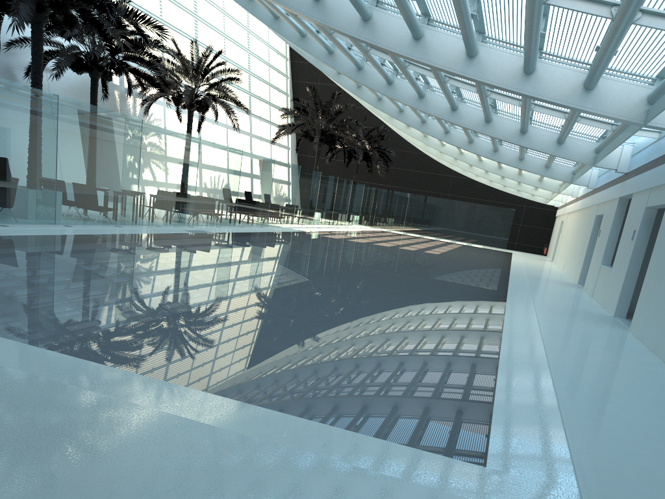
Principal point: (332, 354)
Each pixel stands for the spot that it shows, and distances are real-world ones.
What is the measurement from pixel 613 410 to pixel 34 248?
28.6ft

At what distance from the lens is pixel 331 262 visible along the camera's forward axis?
45.9ft

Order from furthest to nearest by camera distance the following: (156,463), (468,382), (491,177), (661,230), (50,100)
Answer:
(491,177)
(50,100)
(661,230)
(468,382)
(156,463)

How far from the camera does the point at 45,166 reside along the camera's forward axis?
1179cm

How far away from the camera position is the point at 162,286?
7802 millimetres

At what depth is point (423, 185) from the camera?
130 ft

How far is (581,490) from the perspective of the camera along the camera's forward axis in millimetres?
3430

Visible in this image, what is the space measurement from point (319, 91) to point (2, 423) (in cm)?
4189

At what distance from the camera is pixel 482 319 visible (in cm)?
921

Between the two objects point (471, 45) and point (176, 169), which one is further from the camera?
point (176, 169)

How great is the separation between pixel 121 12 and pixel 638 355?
1284 centimetres

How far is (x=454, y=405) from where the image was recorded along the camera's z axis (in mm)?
4762

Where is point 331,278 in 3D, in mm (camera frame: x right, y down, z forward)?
(-19, -1517, 11234)

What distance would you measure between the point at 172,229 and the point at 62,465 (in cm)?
1404

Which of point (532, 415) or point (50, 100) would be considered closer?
point (532, 415)

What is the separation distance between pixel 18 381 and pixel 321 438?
2025 mm

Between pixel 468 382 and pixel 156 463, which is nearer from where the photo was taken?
pixel 156 463

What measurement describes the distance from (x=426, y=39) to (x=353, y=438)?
819 cm

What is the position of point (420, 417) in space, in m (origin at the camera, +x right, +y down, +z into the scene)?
(0.68, 0.48, 4.36)

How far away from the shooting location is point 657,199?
1050 centimetres

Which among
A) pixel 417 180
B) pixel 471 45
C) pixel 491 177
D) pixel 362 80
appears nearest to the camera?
pixel 471 45

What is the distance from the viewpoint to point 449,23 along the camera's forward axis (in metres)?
9.29

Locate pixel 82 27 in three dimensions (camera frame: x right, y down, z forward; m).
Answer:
(-7.70, -10.06, 17.41)
